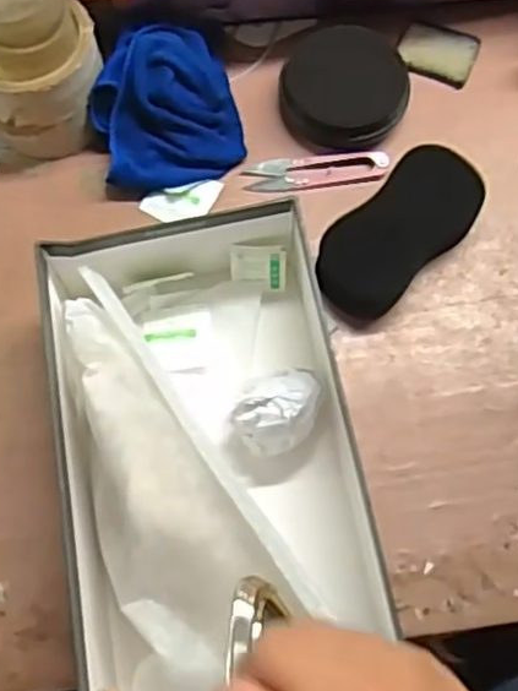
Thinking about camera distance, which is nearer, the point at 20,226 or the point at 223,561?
the point at 223,561

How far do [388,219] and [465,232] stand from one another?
0.195 ft

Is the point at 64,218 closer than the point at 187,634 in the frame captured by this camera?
No

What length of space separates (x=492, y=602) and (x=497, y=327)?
0.567ft

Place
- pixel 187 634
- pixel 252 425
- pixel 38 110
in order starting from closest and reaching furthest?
pixel 187 634 → pixel 252 425 → pixel 38 110

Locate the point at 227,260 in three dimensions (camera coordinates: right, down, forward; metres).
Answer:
(-0.020, -0.055, 0.514)

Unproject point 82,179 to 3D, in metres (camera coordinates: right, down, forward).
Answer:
(-0.127, -0.120, 0.574)

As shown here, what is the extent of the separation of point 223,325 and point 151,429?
115mm

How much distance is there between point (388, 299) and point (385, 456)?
10.5 centimetres

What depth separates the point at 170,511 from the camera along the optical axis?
1.387 ft

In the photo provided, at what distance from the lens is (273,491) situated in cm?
49.5

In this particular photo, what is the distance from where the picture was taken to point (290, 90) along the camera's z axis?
554mm

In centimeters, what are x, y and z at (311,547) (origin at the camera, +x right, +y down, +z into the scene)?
(3.1, 11.7, 47.6)

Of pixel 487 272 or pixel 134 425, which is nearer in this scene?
pixel 134 425

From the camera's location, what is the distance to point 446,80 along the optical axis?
588mm

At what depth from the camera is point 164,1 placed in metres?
0.569

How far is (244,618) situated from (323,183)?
32.8cm

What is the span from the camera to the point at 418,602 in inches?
19.06

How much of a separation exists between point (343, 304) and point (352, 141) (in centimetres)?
12.1

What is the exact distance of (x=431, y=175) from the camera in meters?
0.525

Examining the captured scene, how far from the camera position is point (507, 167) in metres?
0.566

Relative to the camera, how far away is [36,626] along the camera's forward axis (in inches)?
19.20

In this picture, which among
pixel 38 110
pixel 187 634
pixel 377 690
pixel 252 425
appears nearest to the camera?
pixel 377 690
